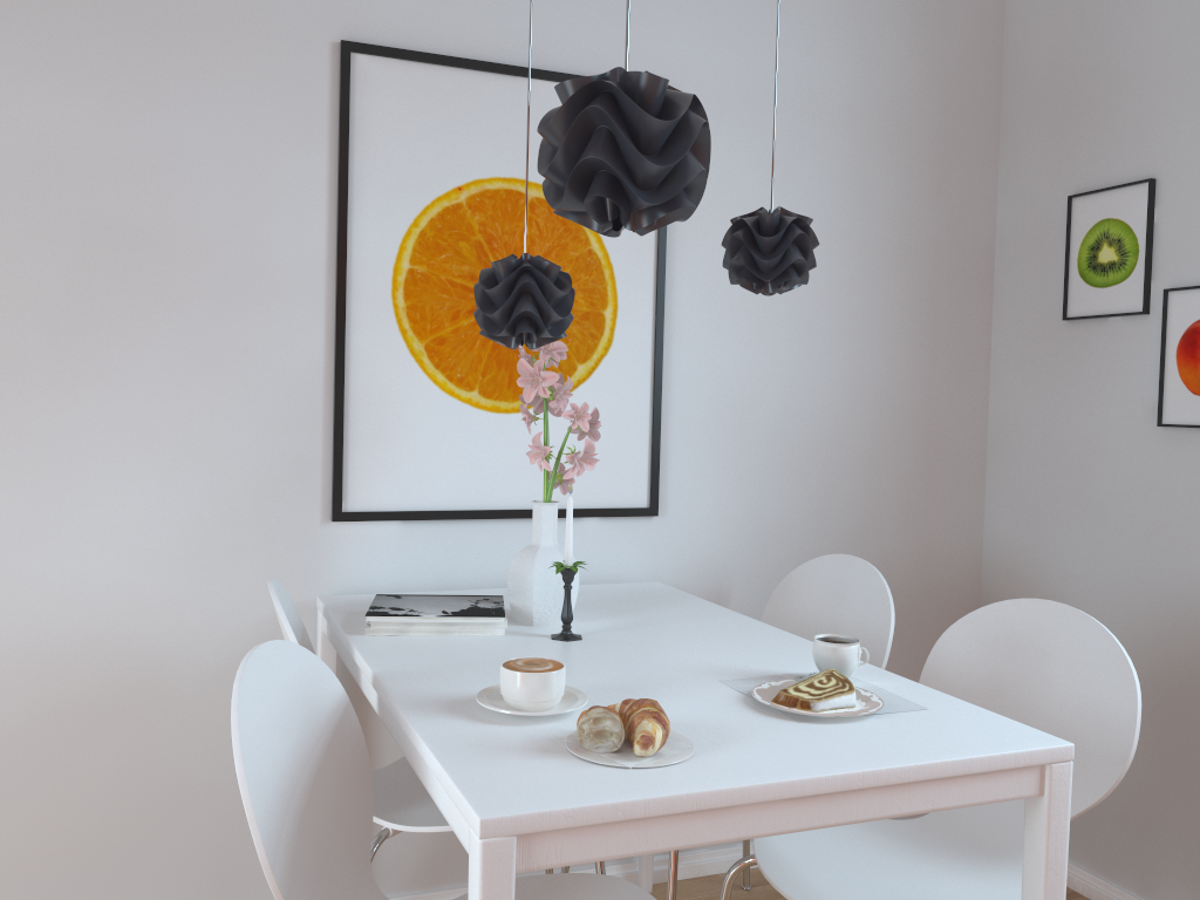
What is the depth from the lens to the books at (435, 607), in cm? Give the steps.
Edge pixels: (368, 608), (504, 609)
Actual size across the line of sight ≈ 26.4 cm
Size in pixels = sqrt((504 - 368)^2 + (609 - 608)^2) = 136 px
Focal length ≈ 1040 px
Depth = focal length * actual size / size in pixels = 1040 * 26.4 / 136 = 201.9 cm
